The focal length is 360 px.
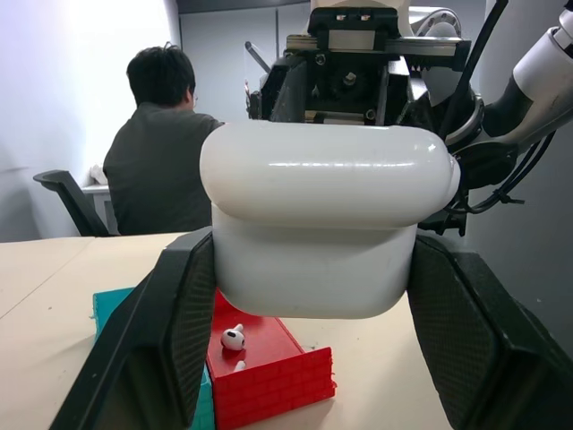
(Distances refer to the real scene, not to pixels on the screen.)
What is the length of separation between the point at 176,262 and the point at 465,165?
319 millimetres

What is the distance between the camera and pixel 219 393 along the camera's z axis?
199 millimetres

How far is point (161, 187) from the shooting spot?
925 mm

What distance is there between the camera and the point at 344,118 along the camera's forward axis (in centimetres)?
17.7

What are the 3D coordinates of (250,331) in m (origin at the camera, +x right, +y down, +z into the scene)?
(-0.029, 0.099, 0.306)

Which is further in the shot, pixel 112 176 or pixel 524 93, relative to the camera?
pixel 112 176

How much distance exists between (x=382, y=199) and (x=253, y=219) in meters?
0.028

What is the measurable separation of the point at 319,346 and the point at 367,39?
0.240m

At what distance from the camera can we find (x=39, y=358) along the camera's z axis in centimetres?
29.9

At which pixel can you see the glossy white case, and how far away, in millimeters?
(328, 216), 76 millimeters

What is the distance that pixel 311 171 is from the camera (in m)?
0.073

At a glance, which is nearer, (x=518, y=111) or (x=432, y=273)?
(x=432, y=273)

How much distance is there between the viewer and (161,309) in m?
0.064

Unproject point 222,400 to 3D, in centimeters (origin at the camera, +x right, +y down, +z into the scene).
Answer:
(-3.5, 10.6, 20.1)

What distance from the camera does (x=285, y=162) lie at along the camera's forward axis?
2.89 inches

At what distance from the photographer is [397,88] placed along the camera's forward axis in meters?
0.137

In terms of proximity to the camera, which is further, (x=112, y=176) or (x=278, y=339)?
(x=112, y=176)

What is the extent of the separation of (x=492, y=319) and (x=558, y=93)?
0.997 ft
